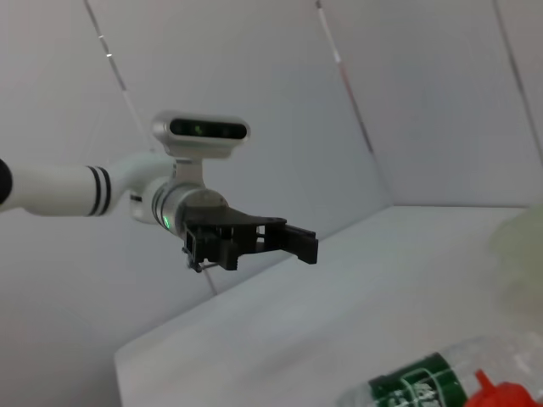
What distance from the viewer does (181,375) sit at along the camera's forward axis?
26.41 inches

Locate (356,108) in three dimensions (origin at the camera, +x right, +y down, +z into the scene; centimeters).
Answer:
(16.3, -19.8, 105.3)

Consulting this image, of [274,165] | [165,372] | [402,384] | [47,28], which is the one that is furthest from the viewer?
[274,165]

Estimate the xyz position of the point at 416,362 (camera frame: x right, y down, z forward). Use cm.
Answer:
(9.8, 11.2, 36.7)

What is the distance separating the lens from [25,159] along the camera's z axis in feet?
2.817

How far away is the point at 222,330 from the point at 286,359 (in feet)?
0.658

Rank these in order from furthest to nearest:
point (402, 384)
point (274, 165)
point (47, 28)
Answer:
point (274, 165) > point (47, 28) > point (402, 384)

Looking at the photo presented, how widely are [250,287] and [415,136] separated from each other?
401mm

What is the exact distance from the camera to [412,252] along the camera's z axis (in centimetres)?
76.8

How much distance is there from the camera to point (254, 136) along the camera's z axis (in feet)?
3.258

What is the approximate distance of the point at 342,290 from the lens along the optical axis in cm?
73.3

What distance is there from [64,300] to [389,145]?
656mm

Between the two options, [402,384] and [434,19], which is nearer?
[402,384]

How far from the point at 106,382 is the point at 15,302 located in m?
0.207

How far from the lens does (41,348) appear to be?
870 mm

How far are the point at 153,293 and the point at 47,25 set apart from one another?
1.619 feet

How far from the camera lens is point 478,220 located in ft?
2.593

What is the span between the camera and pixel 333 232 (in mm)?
1059

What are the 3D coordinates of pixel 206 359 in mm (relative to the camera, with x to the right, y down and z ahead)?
(-94, 206, 689)

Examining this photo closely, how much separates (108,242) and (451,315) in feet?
2.002

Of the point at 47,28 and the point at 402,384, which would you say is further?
the point at 47,28

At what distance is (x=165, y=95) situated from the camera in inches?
36.72

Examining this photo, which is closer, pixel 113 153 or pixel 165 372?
pixel 165 372
